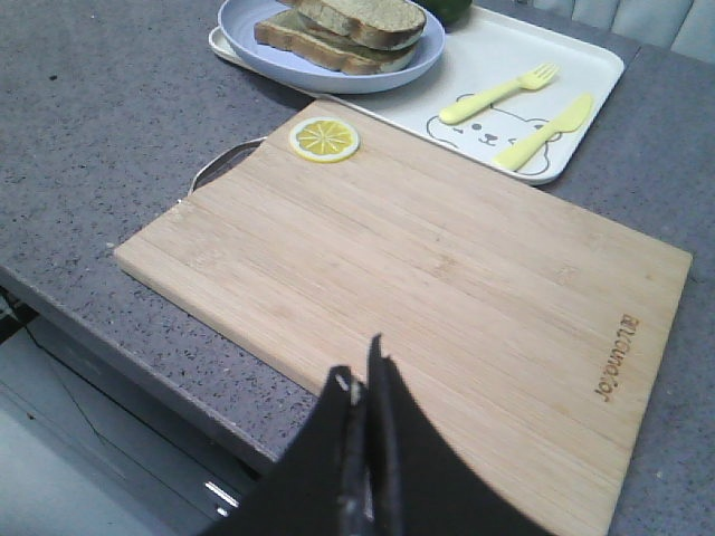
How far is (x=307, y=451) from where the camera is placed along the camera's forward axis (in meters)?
0.080

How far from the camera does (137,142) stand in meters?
0.467

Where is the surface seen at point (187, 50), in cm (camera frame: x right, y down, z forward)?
(-17.2, -21.1, 57.1)

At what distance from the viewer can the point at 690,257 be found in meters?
0.397

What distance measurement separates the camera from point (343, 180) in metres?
0.429

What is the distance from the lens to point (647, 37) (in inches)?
25.98

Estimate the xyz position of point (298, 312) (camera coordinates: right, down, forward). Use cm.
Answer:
(-3.5, 3.6, 34.3)

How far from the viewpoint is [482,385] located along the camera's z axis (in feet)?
1.036

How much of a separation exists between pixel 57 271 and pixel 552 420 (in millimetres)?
325

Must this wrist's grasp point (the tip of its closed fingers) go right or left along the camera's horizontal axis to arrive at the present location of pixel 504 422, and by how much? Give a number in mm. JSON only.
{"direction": "right", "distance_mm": 79}

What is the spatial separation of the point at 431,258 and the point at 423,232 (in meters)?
0.025

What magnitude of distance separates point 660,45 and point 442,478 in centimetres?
73.6

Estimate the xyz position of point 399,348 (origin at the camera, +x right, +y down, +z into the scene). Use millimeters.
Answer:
(27, 56, 330)

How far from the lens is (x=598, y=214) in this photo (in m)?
0.448

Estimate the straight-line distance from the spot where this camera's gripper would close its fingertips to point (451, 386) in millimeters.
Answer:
209

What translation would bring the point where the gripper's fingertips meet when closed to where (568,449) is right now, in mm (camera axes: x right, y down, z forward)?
(111, 71, 178)

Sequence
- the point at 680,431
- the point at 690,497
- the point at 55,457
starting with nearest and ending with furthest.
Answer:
the point at 690,497, the point at 680,431, the point at 55,457

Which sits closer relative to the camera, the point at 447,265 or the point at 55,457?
the point at 447,265

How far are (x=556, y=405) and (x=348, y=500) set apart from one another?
0.898 feet

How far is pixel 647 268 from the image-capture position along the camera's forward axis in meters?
0.387

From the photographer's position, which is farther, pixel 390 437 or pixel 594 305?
pixel 594 305

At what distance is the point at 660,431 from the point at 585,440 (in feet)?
0.194

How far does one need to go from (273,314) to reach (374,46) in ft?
0.951

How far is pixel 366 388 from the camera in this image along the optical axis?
101 mm

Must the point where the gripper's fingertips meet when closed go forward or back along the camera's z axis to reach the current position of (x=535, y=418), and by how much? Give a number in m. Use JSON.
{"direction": "forward", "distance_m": 0.188}

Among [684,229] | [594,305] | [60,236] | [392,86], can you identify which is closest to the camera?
[594,305]
